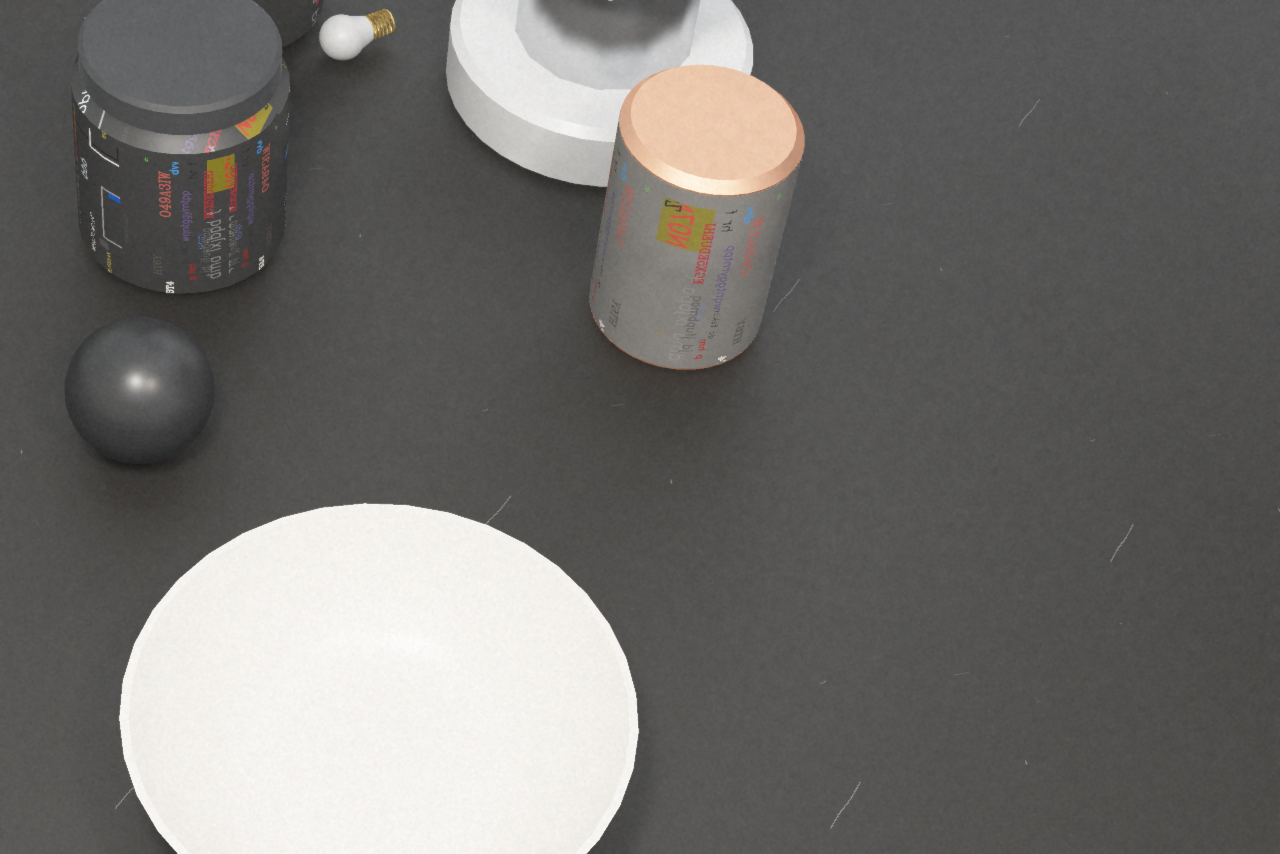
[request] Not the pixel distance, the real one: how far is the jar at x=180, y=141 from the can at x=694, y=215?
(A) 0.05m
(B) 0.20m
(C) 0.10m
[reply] B
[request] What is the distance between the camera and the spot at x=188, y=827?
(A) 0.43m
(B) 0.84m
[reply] B
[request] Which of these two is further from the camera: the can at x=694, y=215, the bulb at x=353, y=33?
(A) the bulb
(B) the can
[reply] A
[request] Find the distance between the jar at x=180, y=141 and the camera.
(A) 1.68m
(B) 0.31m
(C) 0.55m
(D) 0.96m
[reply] D
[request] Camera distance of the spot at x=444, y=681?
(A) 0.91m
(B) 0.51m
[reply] A
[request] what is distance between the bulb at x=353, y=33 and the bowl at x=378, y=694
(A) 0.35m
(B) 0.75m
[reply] A
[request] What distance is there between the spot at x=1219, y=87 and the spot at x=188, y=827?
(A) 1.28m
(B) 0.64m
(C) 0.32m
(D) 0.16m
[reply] B
